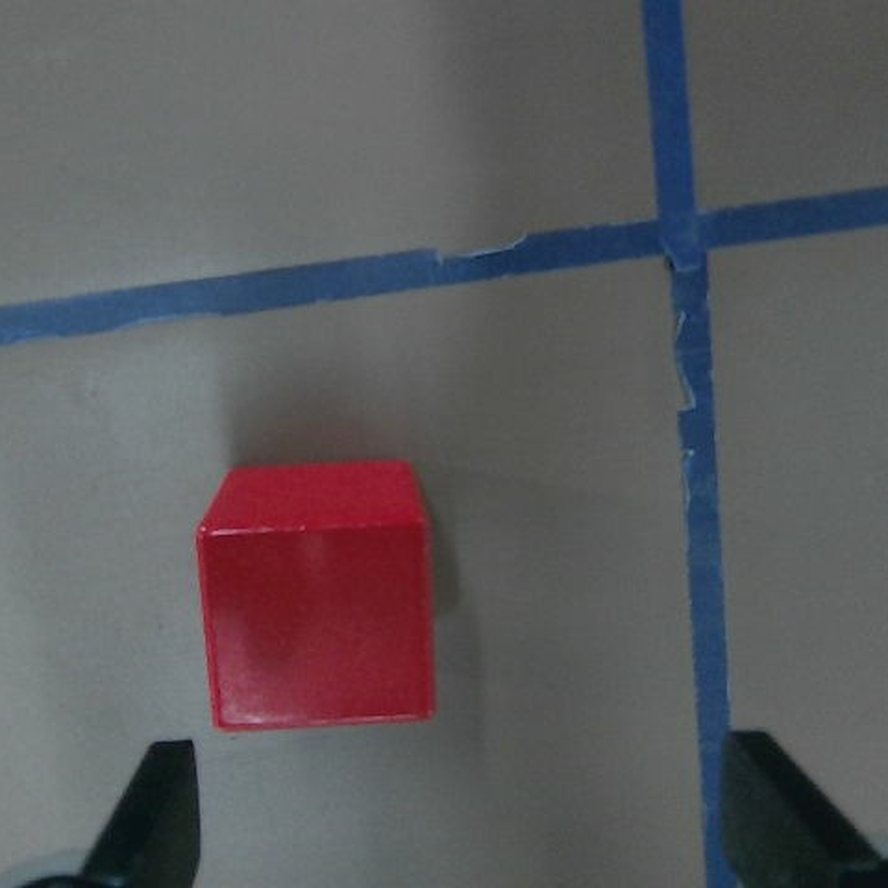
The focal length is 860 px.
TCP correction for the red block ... Left by 28 millimetres, up by 33 millimetres
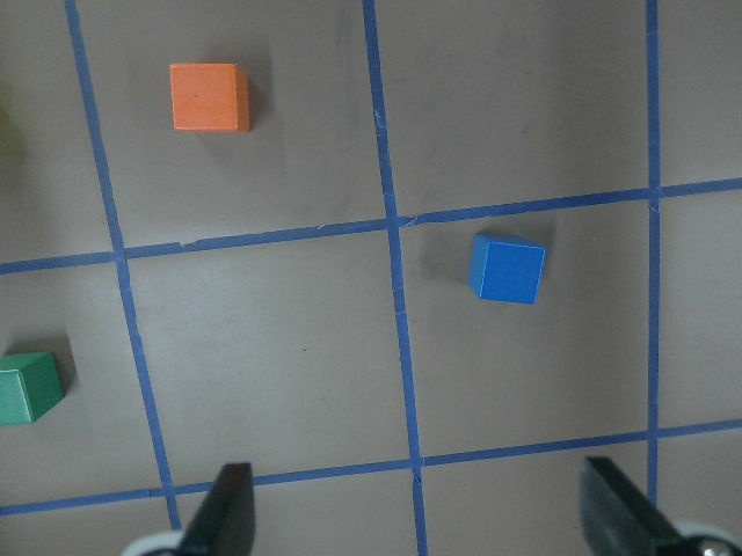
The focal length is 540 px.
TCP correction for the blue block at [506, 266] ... Right by 97 millimetres, up by 35 millimetres
